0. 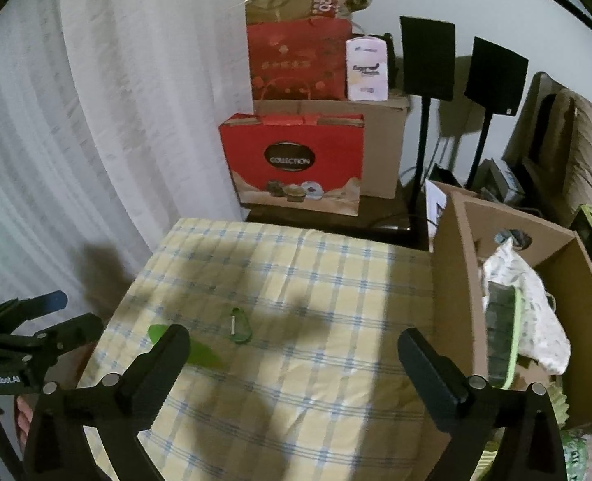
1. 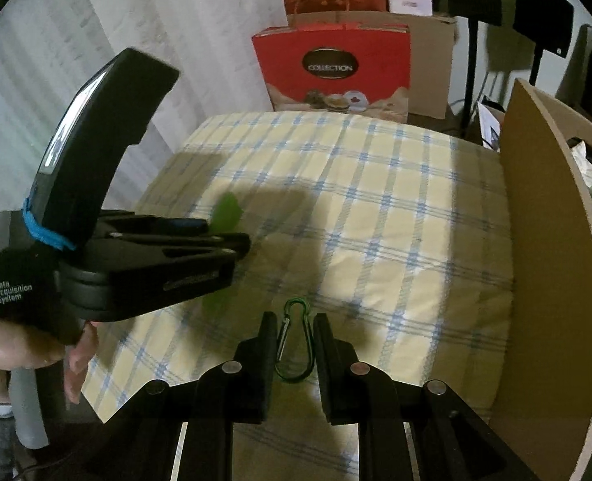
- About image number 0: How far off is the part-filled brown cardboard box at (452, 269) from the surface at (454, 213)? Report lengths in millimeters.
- 57 mm
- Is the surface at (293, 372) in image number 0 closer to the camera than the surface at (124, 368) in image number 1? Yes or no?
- No
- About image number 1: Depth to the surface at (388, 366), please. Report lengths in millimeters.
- 128 mm
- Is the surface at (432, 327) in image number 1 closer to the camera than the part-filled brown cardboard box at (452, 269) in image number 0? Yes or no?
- Yes
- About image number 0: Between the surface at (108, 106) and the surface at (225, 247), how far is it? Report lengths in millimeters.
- 256 mm
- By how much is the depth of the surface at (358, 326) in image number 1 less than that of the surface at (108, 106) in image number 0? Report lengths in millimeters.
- 75 mm
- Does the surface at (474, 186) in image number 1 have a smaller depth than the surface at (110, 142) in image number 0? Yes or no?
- Yes
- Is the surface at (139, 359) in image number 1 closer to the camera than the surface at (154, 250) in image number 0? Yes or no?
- Yes
